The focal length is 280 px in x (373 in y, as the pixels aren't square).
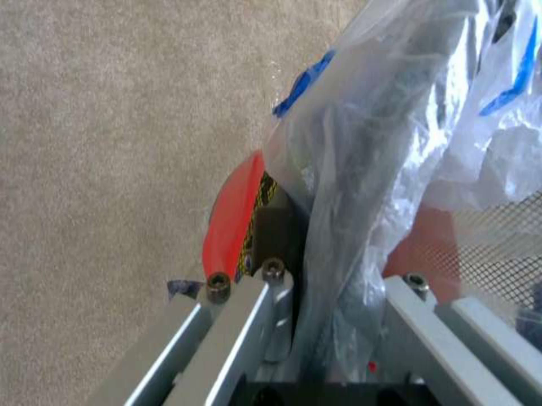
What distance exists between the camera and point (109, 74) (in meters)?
0.415

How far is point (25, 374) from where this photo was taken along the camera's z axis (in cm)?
32.7

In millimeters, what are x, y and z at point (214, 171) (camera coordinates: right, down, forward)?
(-96, -40, 471)

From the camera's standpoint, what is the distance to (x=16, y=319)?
33.4 centimetres

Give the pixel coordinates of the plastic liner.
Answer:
(361, 185)

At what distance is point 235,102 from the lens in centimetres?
50.4

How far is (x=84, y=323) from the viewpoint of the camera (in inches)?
14.31

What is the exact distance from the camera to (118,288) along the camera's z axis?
38.7cm

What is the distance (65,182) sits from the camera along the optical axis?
0.374 metres

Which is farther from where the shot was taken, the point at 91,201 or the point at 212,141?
the point at 212,141

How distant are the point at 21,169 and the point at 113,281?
6.22 inches

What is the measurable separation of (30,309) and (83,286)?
5.7 centimetres

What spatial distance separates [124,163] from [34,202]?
114mm

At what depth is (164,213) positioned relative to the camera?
1.398 feet

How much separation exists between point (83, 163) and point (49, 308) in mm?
149

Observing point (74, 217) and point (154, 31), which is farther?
point (154, 31)

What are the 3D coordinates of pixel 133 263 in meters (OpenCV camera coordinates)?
(-0.199, 0.066, 0.399)
